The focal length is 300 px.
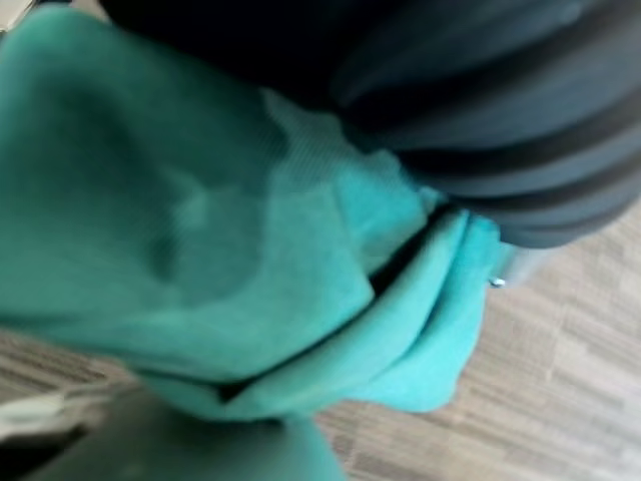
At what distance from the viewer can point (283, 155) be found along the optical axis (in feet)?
0.21

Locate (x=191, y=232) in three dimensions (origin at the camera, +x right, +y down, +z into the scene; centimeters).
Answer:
(-2.8, -0.3, 6.1)

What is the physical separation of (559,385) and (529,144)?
895 millimetres

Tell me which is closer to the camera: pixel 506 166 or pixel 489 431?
pixel 506 166

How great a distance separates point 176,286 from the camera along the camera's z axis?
6.1 centimetres

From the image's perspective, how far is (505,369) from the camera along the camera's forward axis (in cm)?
68.4

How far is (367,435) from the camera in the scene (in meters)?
0.58

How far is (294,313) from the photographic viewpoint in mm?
68

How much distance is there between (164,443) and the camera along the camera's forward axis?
0.09 metres

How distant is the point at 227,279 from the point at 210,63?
0.152 ft

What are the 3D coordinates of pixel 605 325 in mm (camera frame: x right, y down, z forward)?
(713, 194, 780)

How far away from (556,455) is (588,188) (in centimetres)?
91.2

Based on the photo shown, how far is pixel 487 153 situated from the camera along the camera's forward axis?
0.224 ft

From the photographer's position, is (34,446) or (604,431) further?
(604,431)

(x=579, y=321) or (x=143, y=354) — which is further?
(x=579, y=321)

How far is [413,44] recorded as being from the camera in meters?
0.05

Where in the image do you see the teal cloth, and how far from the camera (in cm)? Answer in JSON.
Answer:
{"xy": [250, 251], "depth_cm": 6.5}
